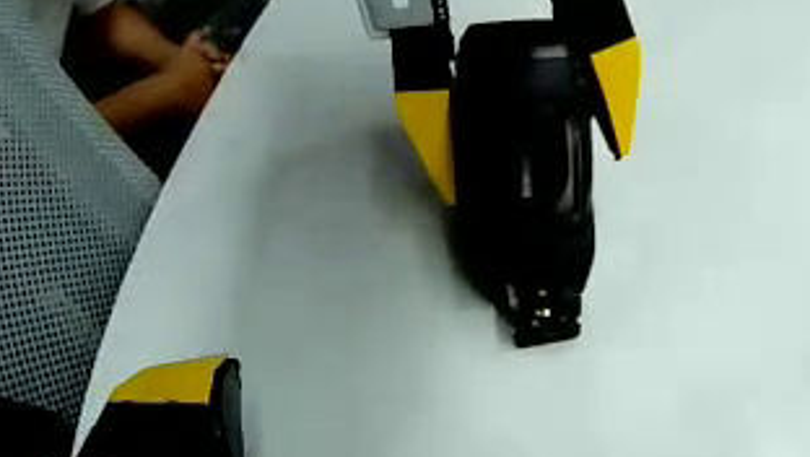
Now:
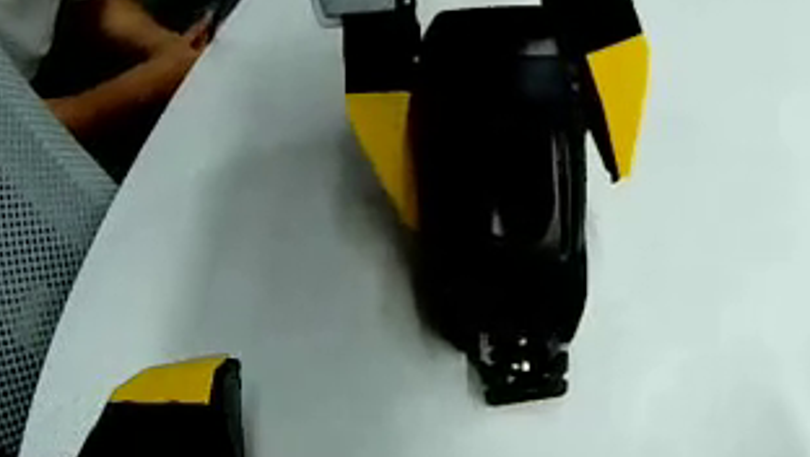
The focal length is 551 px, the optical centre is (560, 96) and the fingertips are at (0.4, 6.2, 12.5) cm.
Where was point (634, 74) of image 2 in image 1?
[630, 69]
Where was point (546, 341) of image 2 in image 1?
[563, 290]
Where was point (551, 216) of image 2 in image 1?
[566, 186]
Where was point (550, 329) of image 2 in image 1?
[567, 279]
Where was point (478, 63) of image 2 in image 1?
[503, 65]
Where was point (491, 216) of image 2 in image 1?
[522, 180]
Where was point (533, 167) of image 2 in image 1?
[552, 144]
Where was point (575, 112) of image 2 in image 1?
[582, 102]
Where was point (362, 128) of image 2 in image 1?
[408, 121]
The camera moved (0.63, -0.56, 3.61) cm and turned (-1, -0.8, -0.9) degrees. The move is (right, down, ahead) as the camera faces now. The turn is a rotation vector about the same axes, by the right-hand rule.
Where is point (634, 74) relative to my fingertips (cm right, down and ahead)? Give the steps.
Same point in image 1: (630, 69)
Lens distortion: too large to triangulate
Depth: about 17.1 cm
Right of the camera = (x - centre x) * depth / focal length = (634 - 560) * 17.1 / 551 = 2.3 cm
Down from the camera = (y - centre y) * depth / focal length = (74 - 96) * 17.1 / 551 = -0.7 cm
Offset = (right, down, depth) - fingertips = (2.3, -0.7, 17.1) - (0.4, 6.2, 12.5) = (1.9, -6.9, 4.6) cm
Would the fingertips close on that exact spot? no
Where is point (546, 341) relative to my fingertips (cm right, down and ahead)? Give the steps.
Same point in image 1: (563, 290)
Lens distortion: too large to triangulate
Depth: about 14.6 cm
Right of the camera: about -0.4 cm
Down from the camera: about 7.0 cm
Offset = (right, down, depth) - fingertips = (-0.4, 7.0, 14.6) - (0.4, 6.2, 12.5) = (-0.8, 0.8, 2.1) cm
Would the fingertips close on that exact spot? no
